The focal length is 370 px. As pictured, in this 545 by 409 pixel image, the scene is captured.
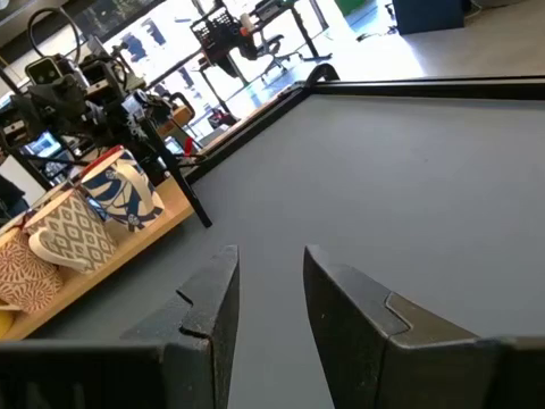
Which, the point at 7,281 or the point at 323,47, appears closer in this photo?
the point at 7,281

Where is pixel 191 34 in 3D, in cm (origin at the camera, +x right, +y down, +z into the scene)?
(-63.8, -132.8, 285.8)

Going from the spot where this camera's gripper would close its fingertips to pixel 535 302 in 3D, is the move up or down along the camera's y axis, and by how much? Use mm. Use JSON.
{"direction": "down", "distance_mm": 38}

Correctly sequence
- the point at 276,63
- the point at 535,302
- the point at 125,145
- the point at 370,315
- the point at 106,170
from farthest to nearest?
1. the point at 276,63
2. the point at 125,145
3. the point at 106,170
4. the point at 535,302
5. the point at 370,315

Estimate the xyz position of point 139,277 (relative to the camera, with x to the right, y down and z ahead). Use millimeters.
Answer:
(-170, 93, 459)

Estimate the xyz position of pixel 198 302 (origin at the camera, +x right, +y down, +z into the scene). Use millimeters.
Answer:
(-14, 19, 69)

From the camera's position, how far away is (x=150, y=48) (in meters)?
2.838

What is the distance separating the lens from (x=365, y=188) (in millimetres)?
379

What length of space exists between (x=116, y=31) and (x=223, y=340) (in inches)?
129.57

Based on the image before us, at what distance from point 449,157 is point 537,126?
0.071 m

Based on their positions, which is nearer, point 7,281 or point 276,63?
point 7,281

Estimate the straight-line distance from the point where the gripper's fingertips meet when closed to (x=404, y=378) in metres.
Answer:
0.056

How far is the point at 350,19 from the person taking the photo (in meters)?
3.156

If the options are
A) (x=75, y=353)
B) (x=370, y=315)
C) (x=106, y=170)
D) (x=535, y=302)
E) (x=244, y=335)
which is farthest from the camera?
(x=106, y=170)

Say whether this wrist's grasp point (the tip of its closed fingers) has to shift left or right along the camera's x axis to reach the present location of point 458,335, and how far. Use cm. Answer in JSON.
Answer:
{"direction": "right", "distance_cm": 2.7}

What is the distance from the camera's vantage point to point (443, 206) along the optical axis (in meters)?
0.312

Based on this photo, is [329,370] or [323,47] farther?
[323,47]

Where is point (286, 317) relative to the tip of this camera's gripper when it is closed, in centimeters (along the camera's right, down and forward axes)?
(0.8, 7.2, 18.9)

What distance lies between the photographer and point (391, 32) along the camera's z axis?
3.090 m

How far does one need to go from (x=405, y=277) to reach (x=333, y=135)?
266 mm

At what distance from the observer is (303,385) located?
0.810 ft

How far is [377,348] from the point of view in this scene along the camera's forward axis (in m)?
0.064

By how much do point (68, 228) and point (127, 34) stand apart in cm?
281.1

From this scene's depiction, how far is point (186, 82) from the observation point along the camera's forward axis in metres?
2.874

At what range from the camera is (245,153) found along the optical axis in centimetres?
60.5

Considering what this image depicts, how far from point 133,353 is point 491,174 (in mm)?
343

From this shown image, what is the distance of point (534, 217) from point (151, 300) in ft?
1.181
